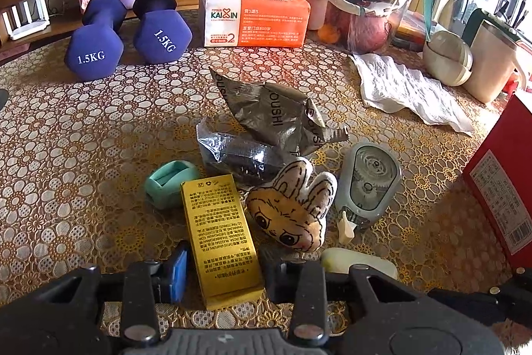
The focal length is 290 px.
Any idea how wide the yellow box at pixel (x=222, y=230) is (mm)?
29mm
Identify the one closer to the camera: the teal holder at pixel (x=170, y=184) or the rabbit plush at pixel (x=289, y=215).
the rabbit plush
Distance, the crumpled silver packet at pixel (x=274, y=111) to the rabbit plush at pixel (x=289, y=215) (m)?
0.069m
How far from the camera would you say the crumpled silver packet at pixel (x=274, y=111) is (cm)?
18.0cm
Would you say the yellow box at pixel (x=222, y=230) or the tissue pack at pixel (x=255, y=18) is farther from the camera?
the tissue pack
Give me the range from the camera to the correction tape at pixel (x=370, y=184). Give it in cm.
19.2cm
